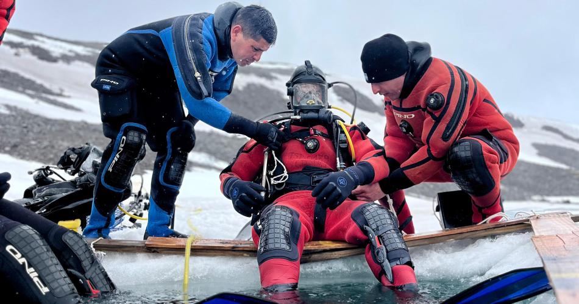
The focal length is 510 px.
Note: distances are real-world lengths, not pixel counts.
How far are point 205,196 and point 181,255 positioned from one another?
7.84m

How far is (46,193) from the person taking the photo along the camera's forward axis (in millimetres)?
4574

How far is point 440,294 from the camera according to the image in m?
2.74

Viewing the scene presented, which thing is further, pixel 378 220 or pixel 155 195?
pixel 155 195

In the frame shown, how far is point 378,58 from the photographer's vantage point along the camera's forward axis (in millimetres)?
3498

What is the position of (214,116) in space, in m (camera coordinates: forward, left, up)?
(3.40, 0.50, 0.24)

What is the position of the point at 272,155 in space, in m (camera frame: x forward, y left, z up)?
(3.76, 0.13, -0.03)

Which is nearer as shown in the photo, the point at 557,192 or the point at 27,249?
the point at 27,249

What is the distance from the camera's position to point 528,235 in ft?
10.2

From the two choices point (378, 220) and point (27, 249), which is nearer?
point (27, 249)

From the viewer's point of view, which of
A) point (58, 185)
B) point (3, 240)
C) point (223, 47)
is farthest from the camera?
point (58, 185)

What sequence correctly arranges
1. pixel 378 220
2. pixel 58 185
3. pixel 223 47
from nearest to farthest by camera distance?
pixel 378 220
pixel 223 47
pixel 58 185

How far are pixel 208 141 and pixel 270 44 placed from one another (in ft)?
51.5

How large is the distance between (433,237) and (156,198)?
6.93 feet

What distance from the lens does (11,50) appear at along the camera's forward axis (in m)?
26.4

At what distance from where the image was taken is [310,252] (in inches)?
126

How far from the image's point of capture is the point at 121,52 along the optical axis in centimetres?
366

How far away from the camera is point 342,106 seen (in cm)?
3078

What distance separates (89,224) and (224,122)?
1.30 meters

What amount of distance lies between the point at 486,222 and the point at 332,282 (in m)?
1.30

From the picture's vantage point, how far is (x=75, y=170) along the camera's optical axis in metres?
4.82

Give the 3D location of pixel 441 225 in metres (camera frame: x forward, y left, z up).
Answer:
(4.18, -1.25, -0.60)

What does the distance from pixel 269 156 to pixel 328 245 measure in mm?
870
